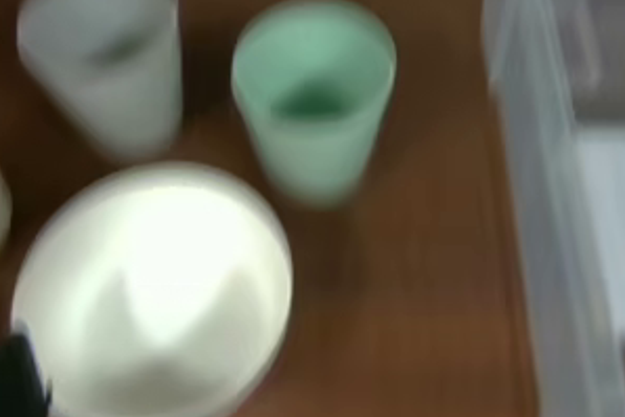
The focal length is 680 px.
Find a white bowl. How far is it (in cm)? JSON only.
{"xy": [154, 283], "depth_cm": 34.3}
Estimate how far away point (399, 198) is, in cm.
38.6
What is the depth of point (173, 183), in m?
0.331
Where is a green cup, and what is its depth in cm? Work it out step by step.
Position in the image: (313, 59)
Opposite edges: (234, 73), (380, 120)
Size in the image = sqrt((380 - 234)^2 + (120 - 73)^2) = 153 px
Physical size ≈ 7.7 cm
Distance = focal length * physical size / size in the image = 680 * 7.7 / 153 = 34.2 cm
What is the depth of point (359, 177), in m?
0.393
